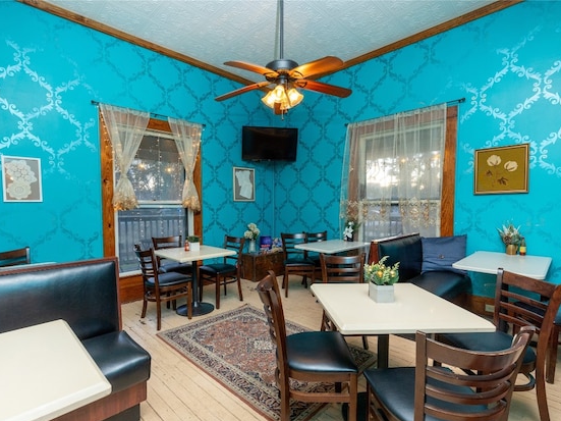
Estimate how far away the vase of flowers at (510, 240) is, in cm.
314.6
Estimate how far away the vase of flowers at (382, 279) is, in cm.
177.0
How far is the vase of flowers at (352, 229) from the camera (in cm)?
445.7
